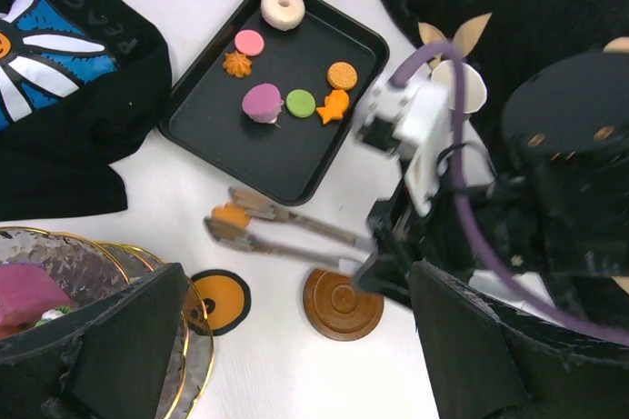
Nudging the pink pastry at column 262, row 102 sideways with fingers on its left side in the camera's view: toward the gripper or away from the gripper?
=> toward the gripper
Scanning the camera image from right to left, does the pink pastry show up later than the gripper?
=> yes
